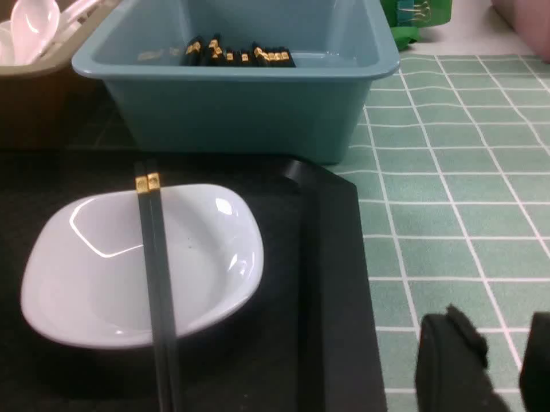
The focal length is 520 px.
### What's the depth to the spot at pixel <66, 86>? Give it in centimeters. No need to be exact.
42 centimeters

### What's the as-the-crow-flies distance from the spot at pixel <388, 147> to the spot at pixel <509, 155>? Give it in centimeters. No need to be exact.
10 centimeters

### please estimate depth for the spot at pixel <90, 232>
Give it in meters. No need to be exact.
0.33 meters

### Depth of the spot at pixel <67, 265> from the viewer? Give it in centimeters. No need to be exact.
31 centimeters

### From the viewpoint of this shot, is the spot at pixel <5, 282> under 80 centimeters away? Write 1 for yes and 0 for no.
1

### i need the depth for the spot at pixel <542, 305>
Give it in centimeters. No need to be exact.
29 centimeters

